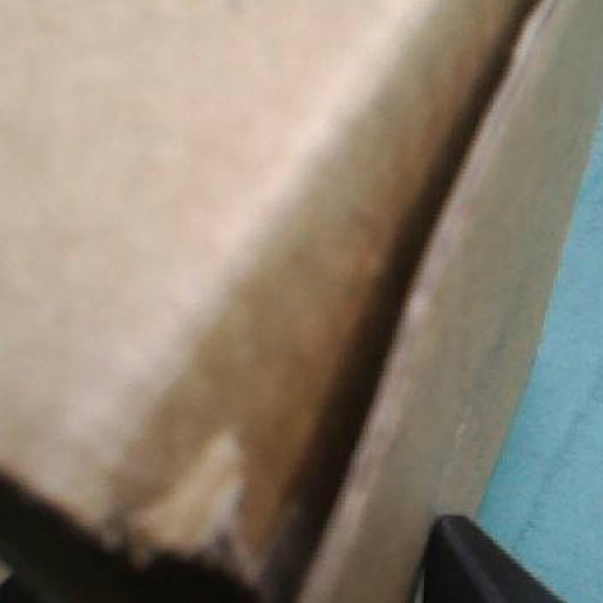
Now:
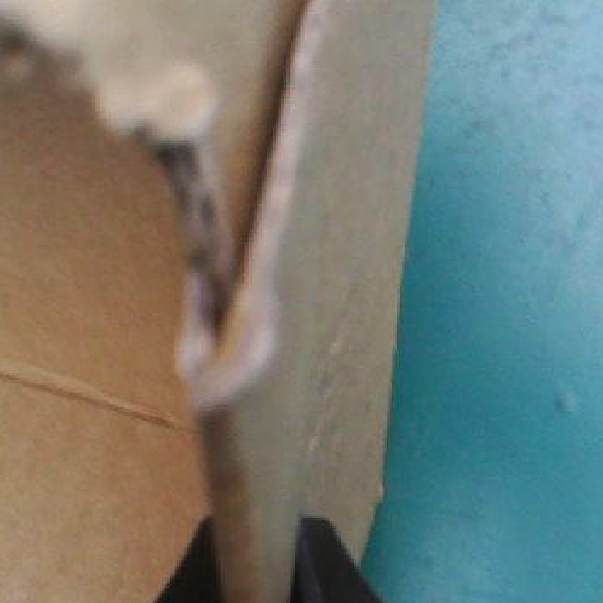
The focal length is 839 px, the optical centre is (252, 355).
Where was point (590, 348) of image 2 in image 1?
[571, 295]
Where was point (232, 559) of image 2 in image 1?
on the gripper
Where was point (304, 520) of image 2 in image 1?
on the gripper
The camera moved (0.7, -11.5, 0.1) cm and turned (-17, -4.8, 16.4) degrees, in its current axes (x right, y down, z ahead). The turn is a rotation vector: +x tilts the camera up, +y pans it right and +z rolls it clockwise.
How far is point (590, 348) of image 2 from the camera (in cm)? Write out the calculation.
Match in image 1: (571, 295)
Lens distortion: small
Corrected for the turn = (571, 295) rotated by (17, 4.8, -16.4) degrees = (614, -86)
Disparity in y = -86 - 348 = -434 px
Pixels from centre = -86 - 355 = -441 px
Depth = (focal length * move down - pixels from centre * move ahead) / disparity = (839 * (-11.5) - (-441) * 0.1) / (-434) = (-9648.5 - (-44.1)) / (-434) = -9604.4 / (-434) = 22.1 cm
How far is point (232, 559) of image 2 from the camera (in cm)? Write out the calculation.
Match in image 1: it moves with the camera, so can't triangulate
Depth by eye: about 9.0 cm
